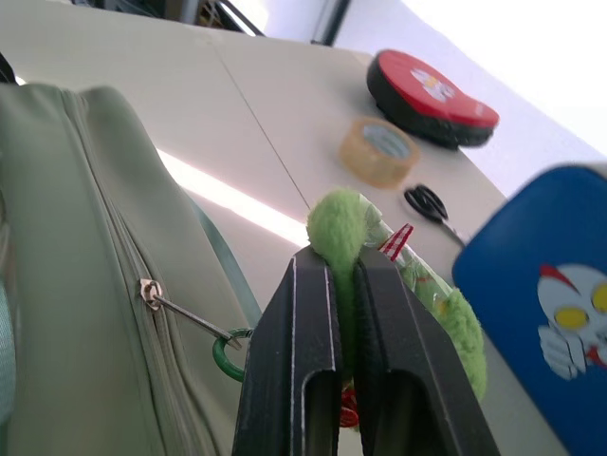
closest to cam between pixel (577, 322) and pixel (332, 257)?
Pixel (332, 257)
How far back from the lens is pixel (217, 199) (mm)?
~374 millimetres
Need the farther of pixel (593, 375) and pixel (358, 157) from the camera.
Pixel (358, 157)
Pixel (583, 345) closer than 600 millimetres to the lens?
Yes
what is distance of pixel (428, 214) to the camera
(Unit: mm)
~491 millimetres
